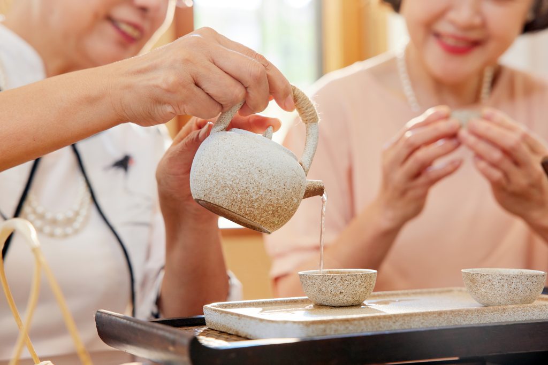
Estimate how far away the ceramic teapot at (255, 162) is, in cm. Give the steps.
Edge pixels: (291, 86), (291, 217)
Real size: about 10.7 cm
Apparent size = 217 - 86 = 131 px
Focal length: about 1350 px
Depth = focal length * real size / apparent size = 1350 * 10.7 / 131 = 110.3 cm
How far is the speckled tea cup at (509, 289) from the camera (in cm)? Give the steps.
Edge pixels: (463, 281), (545, 281)
Real size: about 7.0 cm
Apparent size = 545 - 463 = 82 px
Depth = focal length * real size / apparent size = 1350 * 7.0 / 82 = 115.2 cm
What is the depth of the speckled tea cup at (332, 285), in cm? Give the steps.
Edge pixels: (300, 281), (376, 281)
Real size: about 6.6 cm
Apparent size = 376 - 300 = 76 px
Depth = focal length * real size / apparent size = 1350 * 6.6 / 76 = 117.2 cm
